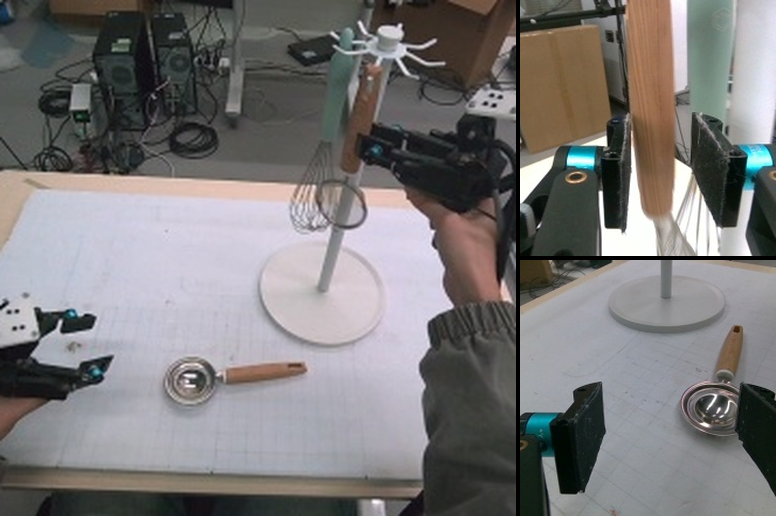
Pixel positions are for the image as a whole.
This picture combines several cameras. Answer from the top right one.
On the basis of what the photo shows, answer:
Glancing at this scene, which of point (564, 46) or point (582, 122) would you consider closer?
point (564, 46)

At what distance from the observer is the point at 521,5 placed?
2.13m

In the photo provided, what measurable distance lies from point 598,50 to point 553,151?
0.88 metres

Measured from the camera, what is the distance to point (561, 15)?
1.16 metres

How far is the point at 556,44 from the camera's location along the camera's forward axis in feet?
5.89

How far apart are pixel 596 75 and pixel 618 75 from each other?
0.39 metres

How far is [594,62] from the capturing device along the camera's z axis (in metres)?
2.00

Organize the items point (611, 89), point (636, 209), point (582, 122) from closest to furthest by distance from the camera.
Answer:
1. point (636, 209)
2. point (582, 122)
3. point (611, 89)

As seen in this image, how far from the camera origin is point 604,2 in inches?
49.36

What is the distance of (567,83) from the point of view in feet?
6.35

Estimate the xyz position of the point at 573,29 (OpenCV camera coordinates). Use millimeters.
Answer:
(-548, -718, 1821)

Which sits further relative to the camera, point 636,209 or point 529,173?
point 529,173

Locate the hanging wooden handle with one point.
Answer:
(651,97)

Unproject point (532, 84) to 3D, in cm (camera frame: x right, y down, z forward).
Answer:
(-84.3, -31.5, 180.2)

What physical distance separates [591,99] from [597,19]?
2.650 feet

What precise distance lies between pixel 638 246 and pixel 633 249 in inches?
0.42

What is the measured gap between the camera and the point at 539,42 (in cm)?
172.6

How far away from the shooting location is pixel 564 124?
6.702 feet
